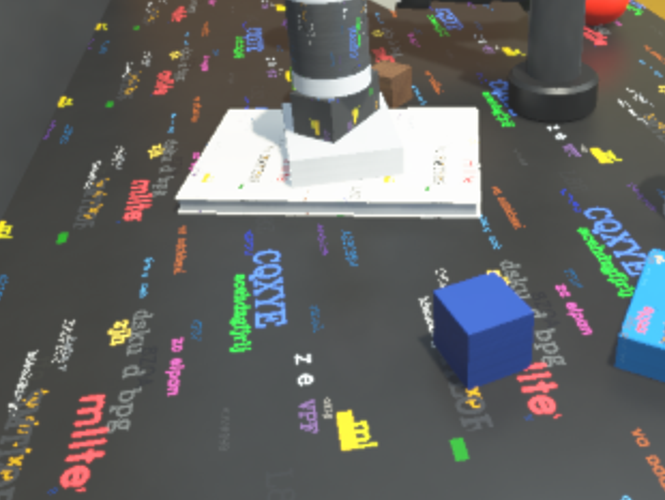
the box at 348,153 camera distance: 0.590 metres
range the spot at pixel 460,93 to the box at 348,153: 0.219 metres
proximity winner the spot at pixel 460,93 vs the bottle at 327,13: the bottle at 327,13
